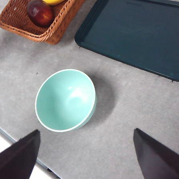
Operator: Which one is more distant from the lens: pixel (2, 61) or the teal bowl at (66, 100)?
Robot: pixel (2, 61)
Operator: Which one is more distant from the lens: pixel (40, 177) or pixel (38, 91)?
Robot: pixel (38, 91)
Operator: Which one is more distant from the lens: the dark flat tray at (147, 33) or pixel (7, 71)?
Robot: pixel (7, 71)
